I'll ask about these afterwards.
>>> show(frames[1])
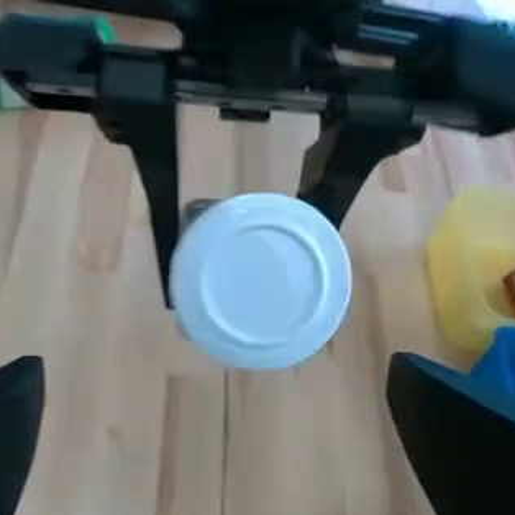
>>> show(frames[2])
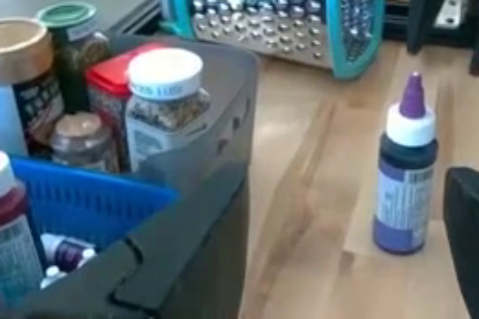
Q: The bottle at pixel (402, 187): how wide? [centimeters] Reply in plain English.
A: 3.2 centimeters, roughly.
